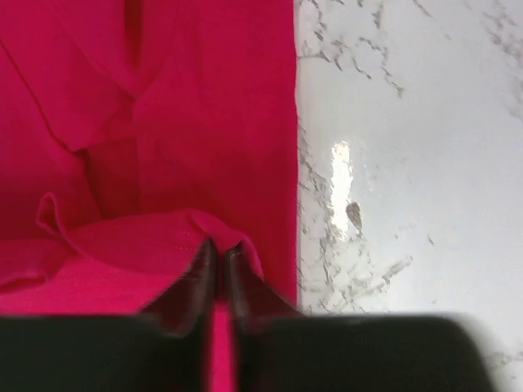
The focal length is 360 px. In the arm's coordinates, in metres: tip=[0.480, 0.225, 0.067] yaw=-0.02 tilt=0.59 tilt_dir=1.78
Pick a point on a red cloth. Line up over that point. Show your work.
Red cloth: pixel (121, 107)
Spot straight below the gripper: (231, 222)
Gap right in the picture ≈ -0.053 m
Gap up in the picture ≈ 0.056 m
Picture right, in the arm's axes = (cos(yaw), sin(yaw)) = (cos(-0.02), sin(-0.02)) = (1.000, -0.020)
Picture up, in the arm's axes = (-sin(yaw), cos(yaw)) = (0.020, 1.000)
Move = gap right × picture right + gap up × picture up = -0.053 × (1.000, -0.020) + 0.056 × (0.020, 1.000) = (-0.052, 0.057) m
Goal = tip + move = (0.480, 0.225) + (-0.052, 0.057) = (0.428, 0.282) m
Distance to move = √((-0.052)² + 0.057²) = 0.077 m
Lined up before moving (within 0.02 m)? 0.077 ≥ 0.02, so no
